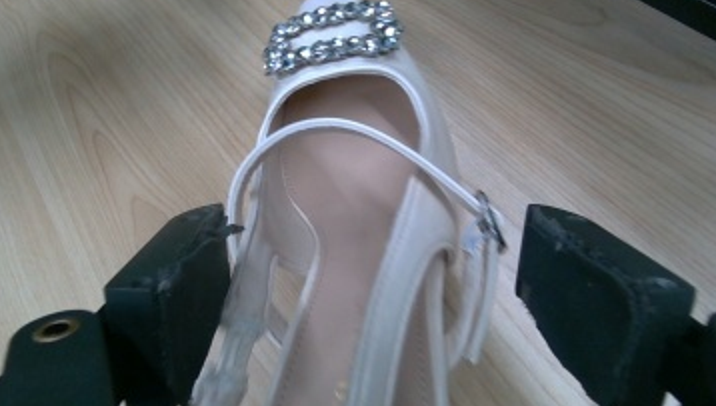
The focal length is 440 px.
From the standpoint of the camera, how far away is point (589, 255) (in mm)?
75

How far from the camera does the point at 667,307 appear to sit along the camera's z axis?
6.5 centimetres

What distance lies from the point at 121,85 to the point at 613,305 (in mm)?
279

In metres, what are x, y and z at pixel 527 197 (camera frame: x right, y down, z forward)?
(0.068, -0.002, 0.178)

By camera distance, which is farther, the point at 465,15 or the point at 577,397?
the point at 465,15

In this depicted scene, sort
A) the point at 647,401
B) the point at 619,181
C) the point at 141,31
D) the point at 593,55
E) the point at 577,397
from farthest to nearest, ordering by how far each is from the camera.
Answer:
1. the point at 141,31
2. the point at 593,55
3. the point at 619,181
4. the point at 577,397
5. the point at 647,401

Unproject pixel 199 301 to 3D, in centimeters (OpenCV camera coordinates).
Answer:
(-2.8, 1.7, 7.6)

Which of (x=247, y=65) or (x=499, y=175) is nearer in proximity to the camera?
(x=499, y=175)

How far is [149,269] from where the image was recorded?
0.068 metres

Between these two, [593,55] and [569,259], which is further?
[593,55]

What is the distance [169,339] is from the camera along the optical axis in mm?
66

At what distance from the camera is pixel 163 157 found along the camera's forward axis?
0.758ft

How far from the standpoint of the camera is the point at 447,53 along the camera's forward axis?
211 millimetres

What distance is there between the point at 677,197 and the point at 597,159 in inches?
1.18

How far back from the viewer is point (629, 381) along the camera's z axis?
2.71 inches

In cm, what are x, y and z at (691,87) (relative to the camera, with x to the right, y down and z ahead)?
(13.2, -4.6, 17.8)

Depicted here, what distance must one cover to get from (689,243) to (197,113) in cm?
22.9

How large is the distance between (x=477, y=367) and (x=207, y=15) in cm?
24.4

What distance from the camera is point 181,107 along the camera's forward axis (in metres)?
0.241

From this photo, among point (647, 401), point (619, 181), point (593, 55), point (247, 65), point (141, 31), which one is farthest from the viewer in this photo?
point (141, 31)

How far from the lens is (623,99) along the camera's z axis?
0.600 feet

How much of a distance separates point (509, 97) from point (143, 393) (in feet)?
0.592
